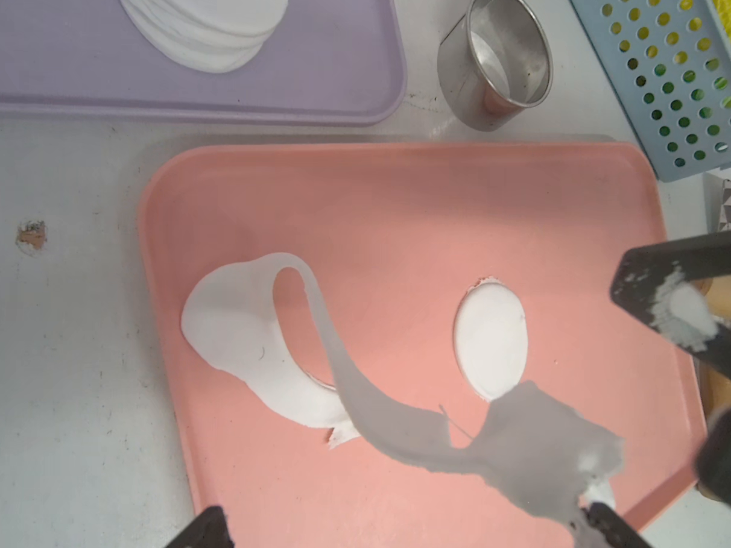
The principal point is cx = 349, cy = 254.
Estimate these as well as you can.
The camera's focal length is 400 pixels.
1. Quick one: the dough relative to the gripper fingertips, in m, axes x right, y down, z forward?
-0.066, -0.026, 0.099
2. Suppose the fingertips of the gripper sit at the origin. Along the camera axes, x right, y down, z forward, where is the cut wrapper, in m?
0.075, -0.011, 0.170
